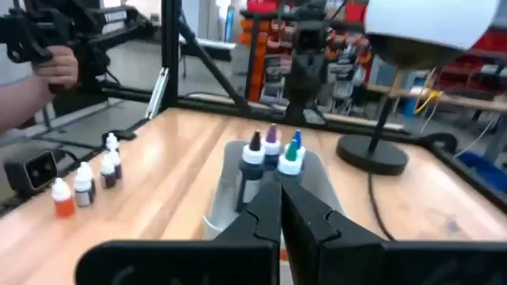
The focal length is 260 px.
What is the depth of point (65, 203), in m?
0.307
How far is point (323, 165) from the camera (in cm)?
34.3
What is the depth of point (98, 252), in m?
0.034
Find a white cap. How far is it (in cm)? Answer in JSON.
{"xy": [60, 190], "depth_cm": 30.0}
